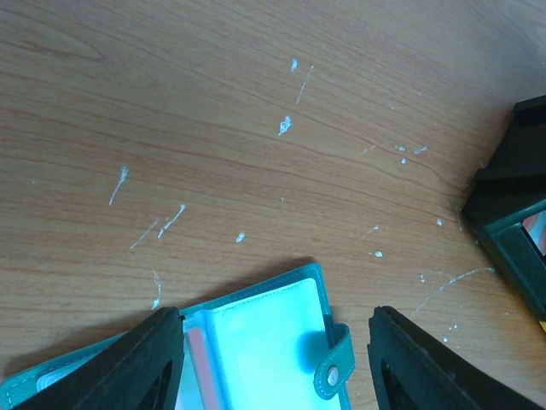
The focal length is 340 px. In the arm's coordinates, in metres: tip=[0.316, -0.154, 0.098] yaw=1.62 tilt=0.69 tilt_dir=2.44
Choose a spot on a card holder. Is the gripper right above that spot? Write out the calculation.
Card holder: pixel (266, 346)
Going straight down, the gripper lands at: (192, 282)
Error right in the picture ≈ 0.034 m
Error up in the picture ≈ -0.034 m
Picture right, in the arm's axes = (cos(yaw), sin(yaw)) = (cos(1.62), sin(1.62)) = (-0.049, 0.999)
Picture up, in the arm's axes = (-sin(yaw), cos(yaw)) = (-0.999, -0.049)
Move = error right * picture right + error up * picture up = 0.034 * (-0.049, 0.999) + (-0.034) * (-0.999, -0.049) = (0.032, 0.036) m
Target = tip + move = (0.316, -0.154) + (0.032, 0.036) = (0.348, -0.118) m
Distance to move = sqrt(0.032^2 + 0.036^2) = 0.048 m
Lined up (within 0.02 m)? 0.048 >= 0.02, so no
